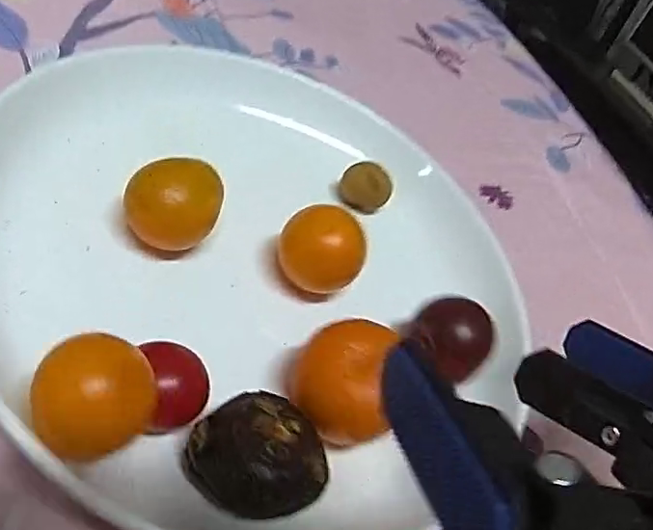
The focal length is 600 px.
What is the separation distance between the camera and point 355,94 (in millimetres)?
401

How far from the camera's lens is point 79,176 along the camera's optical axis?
0.236 m

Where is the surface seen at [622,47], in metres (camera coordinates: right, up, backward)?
(0.851, 0.542, -1.415)

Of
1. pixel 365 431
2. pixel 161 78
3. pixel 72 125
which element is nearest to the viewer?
pixel 365 431

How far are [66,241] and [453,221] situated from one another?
0.195 metres

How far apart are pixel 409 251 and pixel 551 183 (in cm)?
19.9

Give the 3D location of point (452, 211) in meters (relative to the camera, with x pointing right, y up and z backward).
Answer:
(0.068, 0.027, -0.314)

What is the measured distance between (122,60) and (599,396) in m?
0.250

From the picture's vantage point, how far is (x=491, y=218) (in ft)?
1.245

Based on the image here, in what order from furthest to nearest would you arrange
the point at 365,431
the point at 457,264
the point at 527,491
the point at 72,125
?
the point at 457,264 → the point at 72,125 → the point at 365,431 → the point at 527,491

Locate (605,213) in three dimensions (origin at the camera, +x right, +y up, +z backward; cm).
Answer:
(23.4, 3.4, -45.4)

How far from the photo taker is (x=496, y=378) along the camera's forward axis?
0.836ft

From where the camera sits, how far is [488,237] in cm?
30.2

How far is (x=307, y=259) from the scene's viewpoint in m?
0.239

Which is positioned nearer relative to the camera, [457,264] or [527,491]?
[527,491]

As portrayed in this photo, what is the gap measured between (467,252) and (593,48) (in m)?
1.128

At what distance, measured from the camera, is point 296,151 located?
0.311 m

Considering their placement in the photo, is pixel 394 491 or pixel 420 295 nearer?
pixel 394 491

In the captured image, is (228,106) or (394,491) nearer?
(394,491)

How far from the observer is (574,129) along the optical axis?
0.523 meters

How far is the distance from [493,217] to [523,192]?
0.055 meters

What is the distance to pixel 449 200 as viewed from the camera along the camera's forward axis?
1.033 ft

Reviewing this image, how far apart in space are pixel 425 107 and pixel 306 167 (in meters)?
0.170
